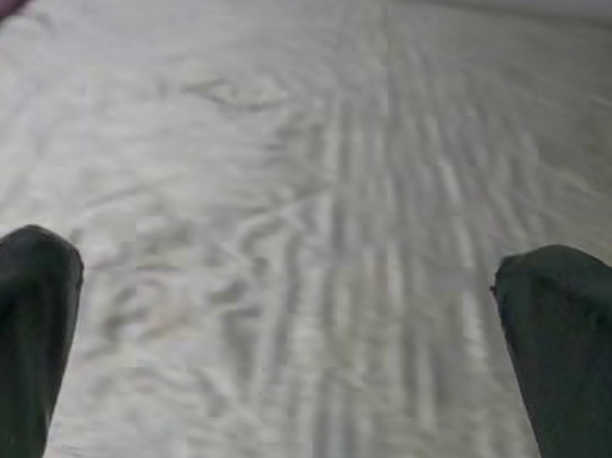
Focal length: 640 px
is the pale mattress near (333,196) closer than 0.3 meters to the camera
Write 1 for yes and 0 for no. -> 0
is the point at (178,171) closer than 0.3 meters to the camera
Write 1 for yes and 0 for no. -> 0
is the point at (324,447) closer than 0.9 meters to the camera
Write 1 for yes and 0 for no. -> 1
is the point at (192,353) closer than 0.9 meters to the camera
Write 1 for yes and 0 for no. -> 1
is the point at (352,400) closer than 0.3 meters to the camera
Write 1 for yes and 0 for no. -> 0
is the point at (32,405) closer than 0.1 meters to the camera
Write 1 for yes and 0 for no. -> 1
